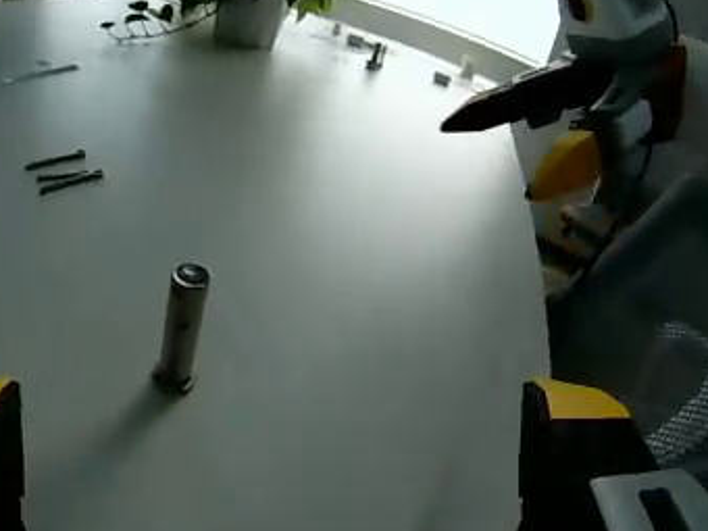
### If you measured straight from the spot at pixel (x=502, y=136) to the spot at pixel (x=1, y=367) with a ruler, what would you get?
86.8 centimetres

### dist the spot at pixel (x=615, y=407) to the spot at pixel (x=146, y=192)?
29.3 centimetres

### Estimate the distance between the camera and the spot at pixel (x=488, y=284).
33.8 centimetres

